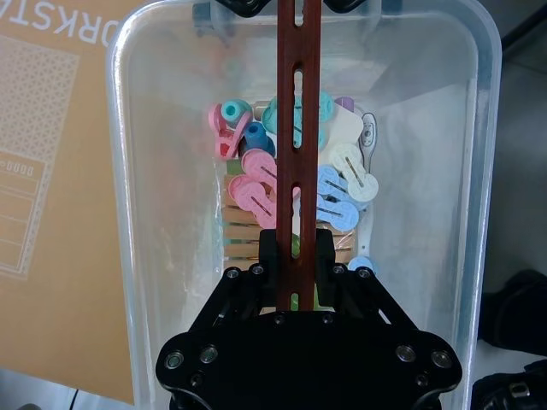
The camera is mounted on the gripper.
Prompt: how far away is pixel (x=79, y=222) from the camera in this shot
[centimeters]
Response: about 47.3 cm

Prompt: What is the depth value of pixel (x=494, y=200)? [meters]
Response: about 0.989 m

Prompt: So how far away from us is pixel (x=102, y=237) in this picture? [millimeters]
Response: about 474 mm

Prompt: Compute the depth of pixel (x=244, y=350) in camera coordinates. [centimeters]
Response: about 11.2 cm

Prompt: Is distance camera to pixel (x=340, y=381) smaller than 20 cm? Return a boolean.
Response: true

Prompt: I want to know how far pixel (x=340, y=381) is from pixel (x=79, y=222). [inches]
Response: about 18.7 in

